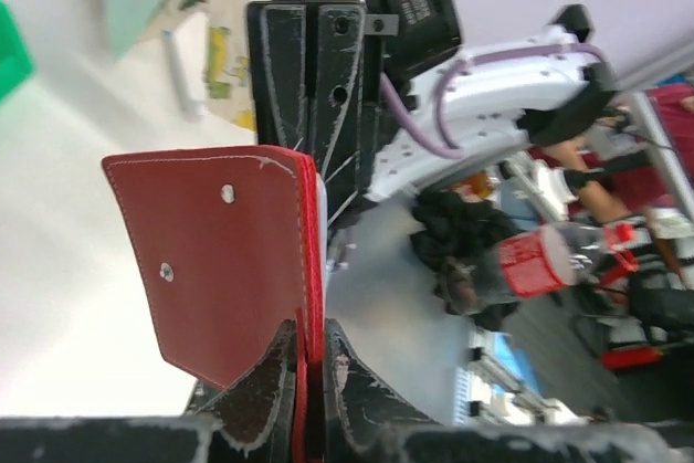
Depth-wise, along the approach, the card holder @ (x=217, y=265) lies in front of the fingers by 3 centimeters.
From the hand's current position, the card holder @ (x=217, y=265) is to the left.
